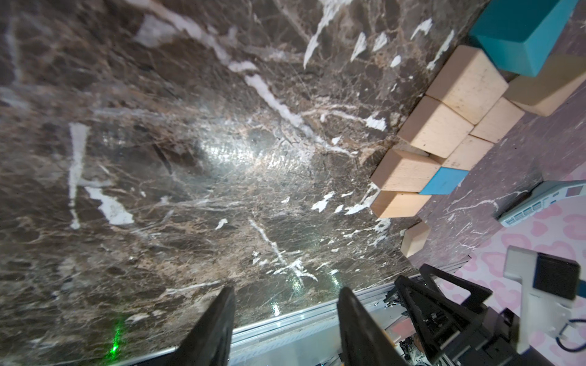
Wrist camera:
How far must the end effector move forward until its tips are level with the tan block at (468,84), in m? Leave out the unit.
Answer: 0.079
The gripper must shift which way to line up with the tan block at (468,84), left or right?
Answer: right
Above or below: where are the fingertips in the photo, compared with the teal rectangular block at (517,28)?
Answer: below
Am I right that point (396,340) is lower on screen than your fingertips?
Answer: yes
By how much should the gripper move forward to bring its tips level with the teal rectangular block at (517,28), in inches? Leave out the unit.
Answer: 2.6
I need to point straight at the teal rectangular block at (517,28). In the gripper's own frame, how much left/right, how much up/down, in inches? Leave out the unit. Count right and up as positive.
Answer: [4.7, 4.2]
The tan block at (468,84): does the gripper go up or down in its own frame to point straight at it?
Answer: up
